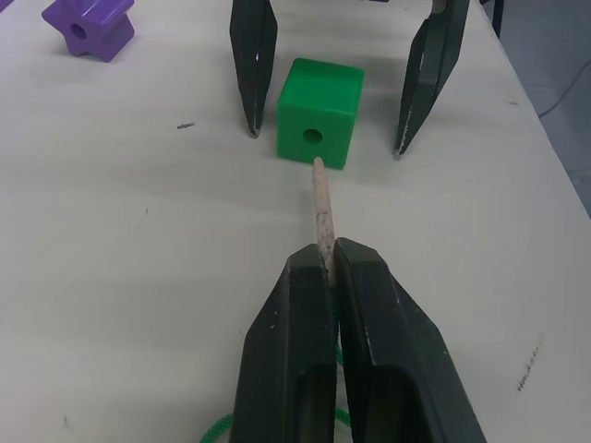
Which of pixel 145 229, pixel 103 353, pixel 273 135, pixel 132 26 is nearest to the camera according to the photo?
pixel 103 353

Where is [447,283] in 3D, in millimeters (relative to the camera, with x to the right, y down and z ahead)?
(50, 21, 119)

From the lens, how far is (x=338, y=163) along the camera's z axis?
14.3 cm

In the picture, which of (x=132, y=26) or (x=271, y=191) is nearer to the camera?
(x=271, y=191)

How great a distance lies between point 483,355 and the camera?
0.11 meters

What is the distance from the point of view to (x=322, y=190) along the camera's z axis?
118 millimetres

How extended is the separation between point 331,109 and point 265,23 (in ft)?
0.16

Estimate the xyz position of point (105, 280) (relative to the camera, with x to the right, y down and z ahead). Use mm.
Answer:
(-60, 19, 114)

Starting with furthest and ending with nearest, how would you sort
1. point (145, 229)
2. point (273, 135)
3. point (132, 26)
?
point (132, 26)
point (273, 135)
point (145, 229)

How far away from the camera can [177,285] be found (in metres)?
0.11

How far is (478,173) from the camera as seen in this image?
5.84 inches

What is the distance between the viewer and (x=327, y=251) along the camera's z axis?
9.8 cm

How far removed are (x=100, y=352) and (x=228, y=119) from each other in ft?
0.34

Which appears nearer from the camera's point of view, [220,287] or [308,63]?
[220,287]

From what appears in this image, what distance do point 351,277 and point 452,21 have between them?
115mm

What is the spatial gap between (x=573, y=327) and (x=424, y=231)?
0.176 feet

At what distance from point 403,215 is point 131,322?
0.320 feet

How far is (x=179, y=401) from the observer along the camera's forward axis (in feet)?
0.31

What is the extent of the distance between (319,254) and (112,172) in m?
0.10

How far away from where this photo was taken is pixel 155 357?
0.10 metres

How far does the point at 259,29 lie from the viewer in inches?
5.55

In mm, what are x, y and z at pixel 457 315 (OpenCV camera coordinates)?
(51, 30, 113)
